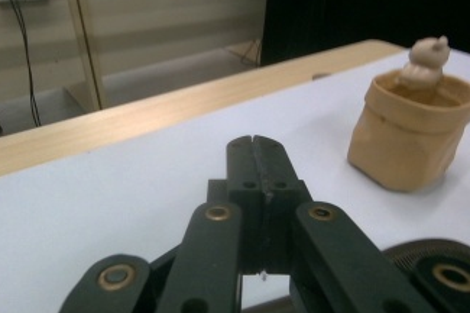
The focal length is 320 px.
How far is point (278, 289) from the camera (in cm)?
18.0
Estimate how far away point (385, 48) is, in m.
0.590
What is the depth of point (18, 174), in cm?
24.6
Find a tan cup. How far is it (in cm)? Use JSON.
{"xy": [411, 122], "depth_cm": 21.0}
